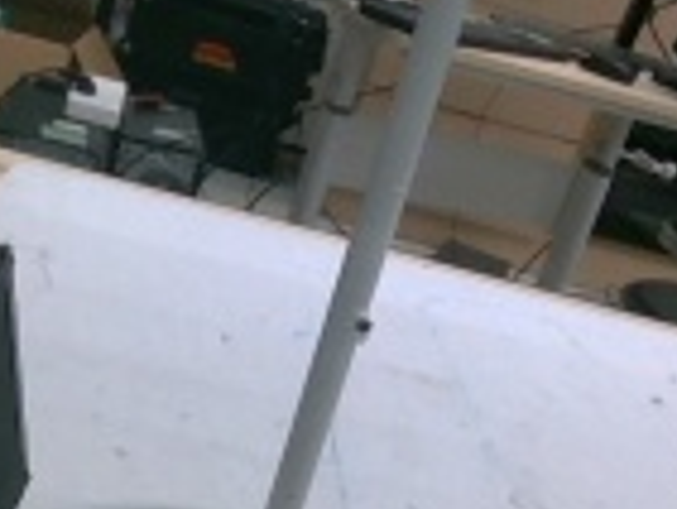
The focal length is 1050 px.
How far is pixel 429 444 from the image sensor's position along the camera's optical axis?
1.081 ft

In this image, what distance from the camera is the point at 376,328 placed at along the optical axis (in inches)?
15.97

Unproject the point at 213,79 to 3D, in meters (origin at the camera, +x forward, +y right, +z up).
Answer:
(2.722, -0.332, 0.458)

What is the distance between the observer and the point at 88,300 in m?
0.352

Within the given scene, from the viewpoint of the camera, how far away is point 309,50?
260.2 centimetres

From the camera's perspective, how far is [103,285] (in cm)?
36.6

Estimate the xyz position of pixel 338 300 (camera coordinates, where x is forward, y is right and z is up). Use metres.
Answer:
(0.148, 0.000, -0.006)

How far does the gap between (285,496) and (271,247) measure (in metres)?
0.306

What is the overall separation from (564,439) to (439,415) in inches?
1.83

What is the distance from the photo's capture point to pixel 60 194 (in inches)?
17.30

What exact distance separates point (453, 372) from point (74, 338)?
142 millimetres

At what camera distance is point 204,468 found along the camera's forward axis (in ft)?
0.907

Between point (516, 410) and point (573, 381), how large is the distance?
0.177ft

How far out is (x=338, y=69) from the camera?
2.024 metres

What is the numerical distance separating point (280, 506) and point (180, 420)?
0.144 metres

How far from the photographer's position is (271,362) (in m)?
0.350

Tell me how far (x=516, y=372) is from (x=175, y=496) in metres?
0.184

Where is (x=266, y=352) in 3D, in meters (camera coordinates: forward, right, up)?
(0.357, -0.025, -0.034)
